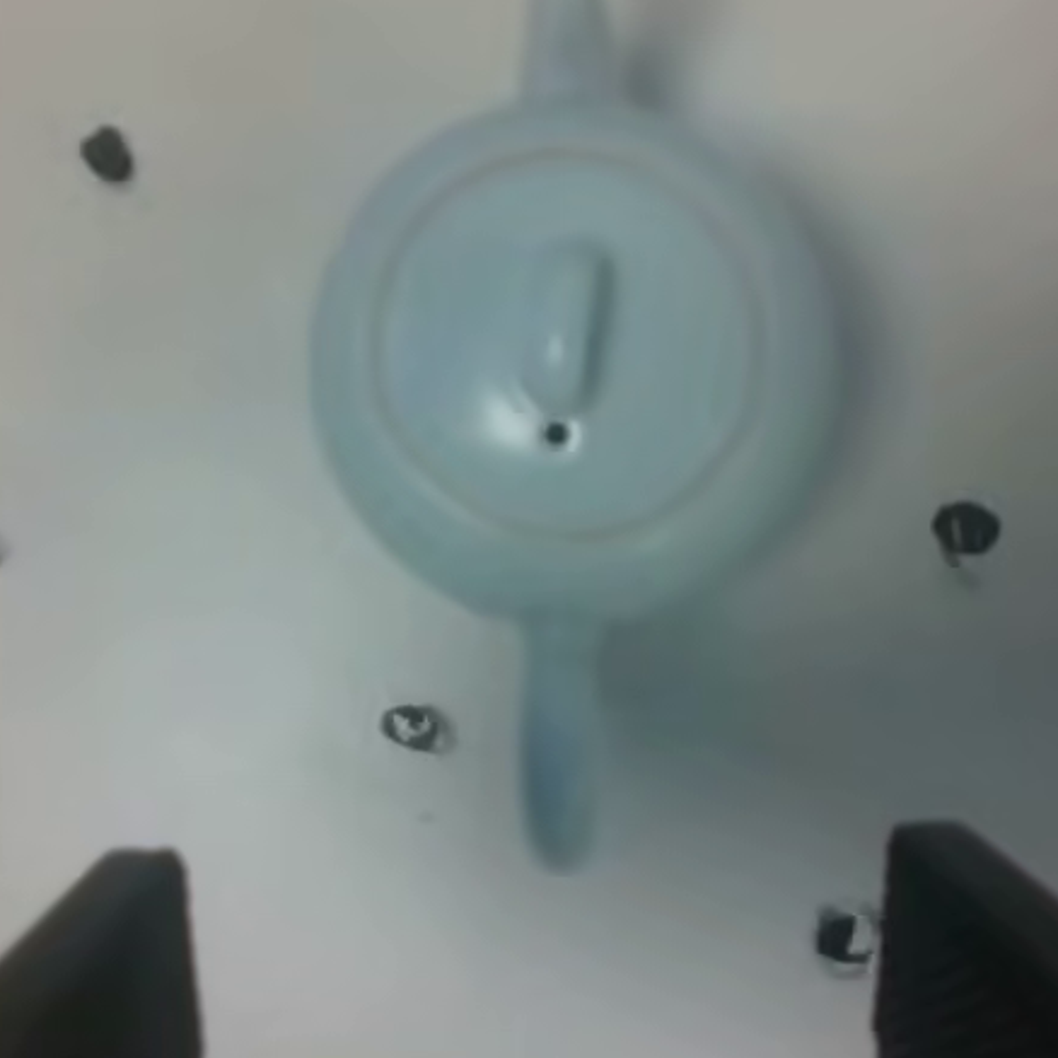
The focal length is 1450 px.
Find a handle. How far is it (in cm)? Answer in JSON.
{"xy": [559, 728], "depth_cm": 24.9}
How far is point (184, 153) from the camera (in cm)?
25.7
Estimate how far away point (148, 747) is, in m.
0.25
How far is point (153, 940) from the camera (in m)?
0.11
